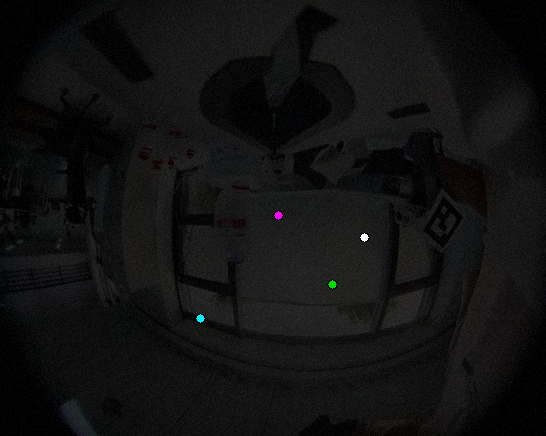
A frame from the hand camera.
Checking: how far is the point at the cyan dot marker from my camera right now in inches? 55.8
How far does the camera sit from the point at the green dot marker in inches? 45.6
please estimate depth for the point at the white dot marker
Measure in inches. 44.4
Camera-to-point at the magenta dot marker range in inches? 51.3
